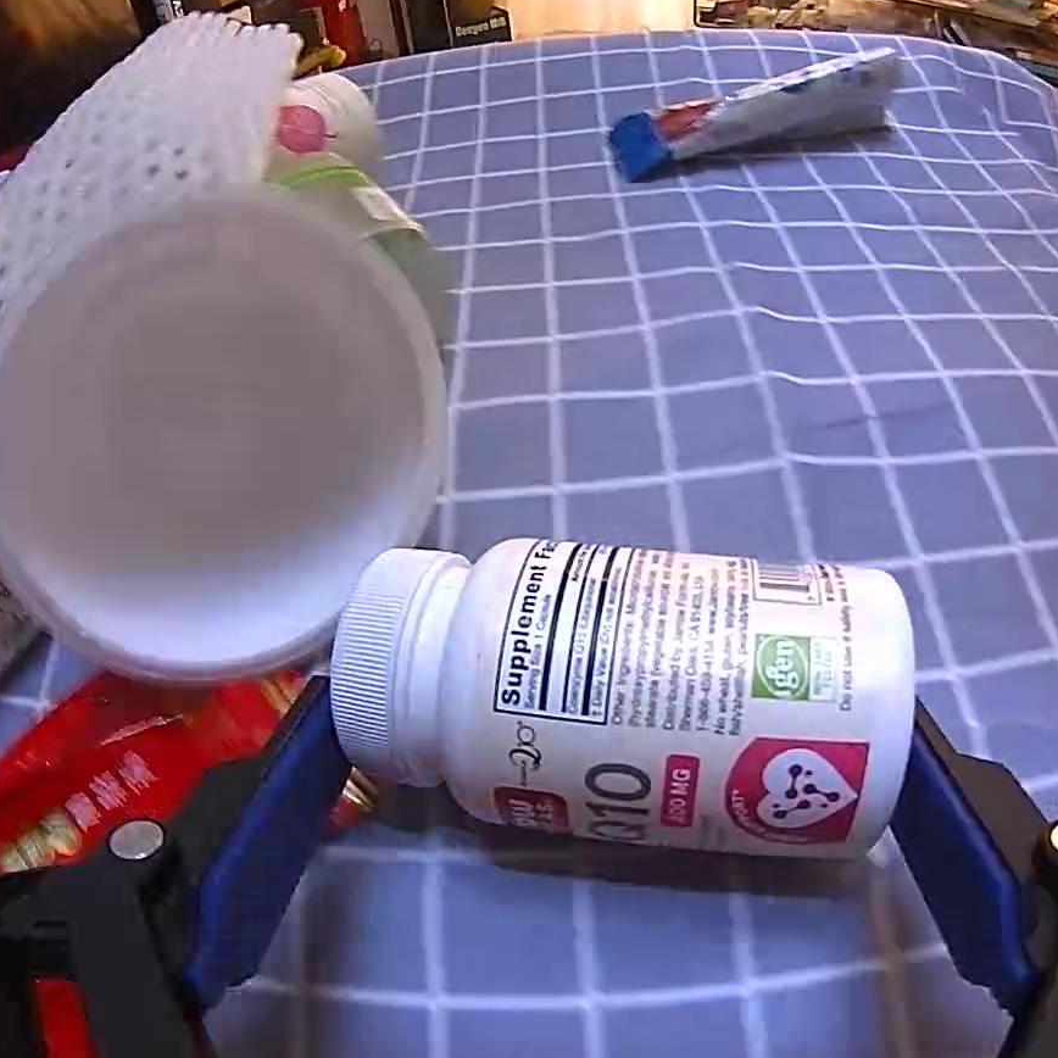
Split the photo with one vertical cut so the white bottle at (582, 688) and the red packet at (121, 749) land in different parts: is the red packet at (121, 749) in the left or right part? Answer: Left
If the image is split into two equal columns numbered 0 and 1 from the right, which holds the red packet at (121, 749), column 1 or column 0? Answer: Column 1
